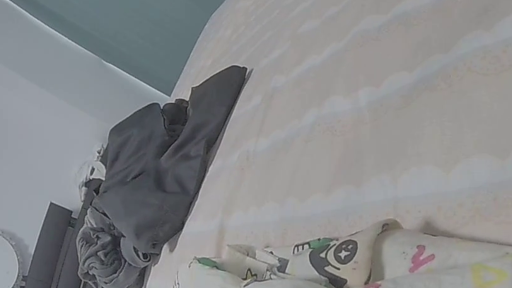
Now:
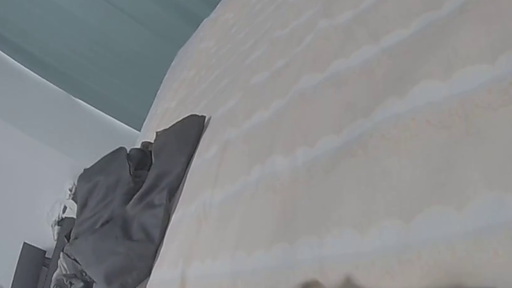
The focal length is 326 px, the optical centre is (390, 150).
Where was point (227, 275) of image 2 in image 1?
[275, 223]
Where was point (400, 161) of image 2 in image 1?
[490, 94]
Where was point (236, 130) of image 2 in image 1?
[284, 77]
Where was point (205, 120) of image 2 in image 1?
[246, 71]
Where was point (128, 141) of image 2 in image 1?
[161, 99]
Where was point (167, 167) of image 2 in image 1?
[205, 118]
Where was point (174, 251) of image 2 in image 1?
[211, 202]
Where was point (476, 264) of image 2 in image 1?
out of view
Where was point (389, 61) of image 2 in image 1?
out of view
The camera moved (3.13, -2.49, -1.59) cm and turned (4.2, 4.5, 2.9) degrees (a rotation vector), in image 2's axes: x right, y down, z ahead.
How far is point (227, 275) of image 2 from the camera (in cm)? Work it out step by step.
In image 1: (275, 223)
Lens distortion: too large to triangulate
Estimated depth ≈ 23.9 cm
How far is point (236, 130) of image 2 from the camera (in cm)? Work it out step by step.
In image 1: (284, 77)
Lens distortion: too large to triangulate
Estimated depth ≈ 36.0 cm
